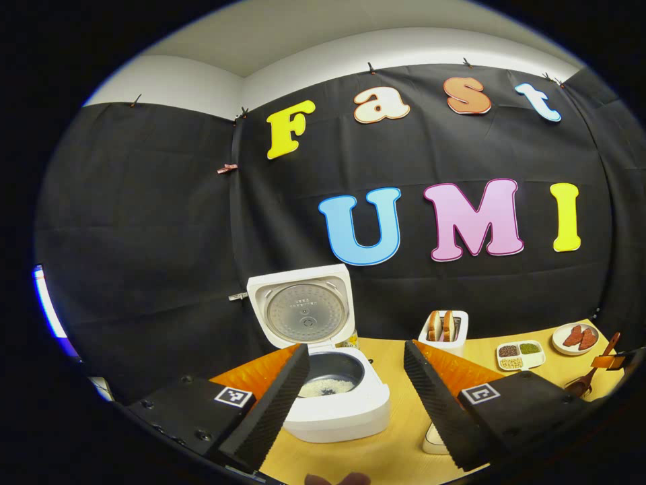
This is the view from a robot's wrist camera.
Would you say the spot at (x=239, y=232) or the spot at (x=356, y=360) is farther from the camera?
Answer:
The spot at (x=239, y=232).
Where along the depth axis is the spot at (x=223, y=341), counting from the camera in cm? Roughly is fine. Spell it out.
Answer:
Ninety centimetres.
Say the depth of the spot at (x=487, y=197). Use cm. Roughly is fine. Spell it out.
Answer:
Fifty-six centimetres.
Report the depth value at the spot at (x=341, y=206). Use cm. Roughly is fine. Spell it out.
Answer:
Eighty-two centimetres.
What's the depth of the spot at (x=270, y=139) in this frame in cm? Roughly is fine. Spell it out.
Answer:
Ninety-five centimetres.
